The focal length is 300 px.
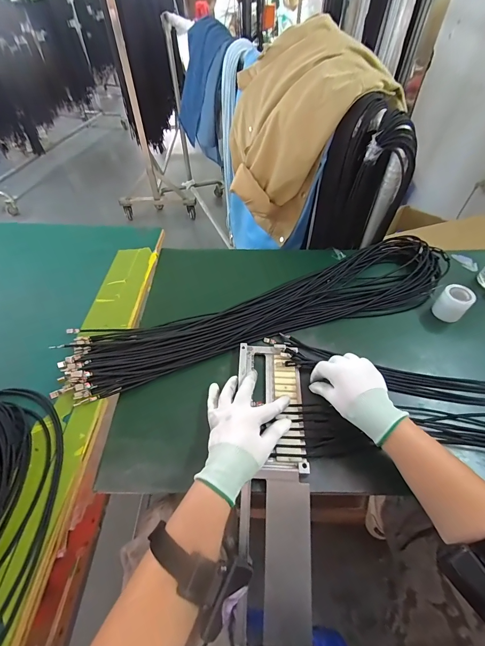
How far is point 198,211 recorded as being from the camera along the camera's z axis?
6.661ft

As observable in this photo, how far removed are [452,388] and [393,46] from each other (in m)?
0.965

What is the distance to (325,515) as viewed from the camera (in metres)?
1.003

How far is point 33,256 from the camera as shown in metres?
0.821

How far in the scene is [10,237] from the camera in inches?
30.71

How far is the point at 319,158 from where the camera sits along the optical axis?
2.192 ft

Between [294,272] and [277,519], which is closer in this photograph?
[277,519]

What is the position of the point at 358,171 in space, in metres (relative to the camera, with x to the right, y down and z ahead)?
(0.232, -0.303, 0.600)

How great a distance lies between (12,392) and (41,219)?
7.532ft

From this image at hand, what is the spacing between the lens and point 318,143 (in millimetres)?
649

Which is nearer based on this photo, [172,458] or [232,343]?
[172,458]

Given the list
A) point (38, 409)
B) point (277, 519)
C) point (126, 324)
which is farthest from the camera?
point (126, 324)

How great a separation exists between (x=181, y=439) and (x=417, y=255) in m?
0.587

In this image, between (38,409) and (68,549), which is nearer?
(38,409)

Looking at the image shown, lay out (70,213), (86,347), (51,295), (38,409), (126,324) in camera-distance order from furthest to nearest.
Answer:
(70,213) → (51,295) → (126,324) → (86,347) → (38,409)

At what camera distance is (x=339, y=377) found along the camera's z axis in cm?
42.7

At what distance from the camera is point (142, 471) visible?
1.293 ft

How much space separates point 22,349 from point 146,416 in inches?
21.89

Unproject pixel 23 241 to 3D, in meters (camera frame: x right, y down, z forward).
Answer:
(-0.582, -0.218, 0.799)

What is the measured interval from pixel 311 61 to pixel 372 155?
26.4 centimetres

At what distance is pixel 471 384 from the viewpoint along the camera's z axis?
0.487 meters

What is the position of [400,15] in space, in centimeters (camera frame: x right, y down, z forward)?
(42.5, -82.7, 80.8)

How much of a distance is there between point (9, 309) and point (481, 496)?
3.260 feet
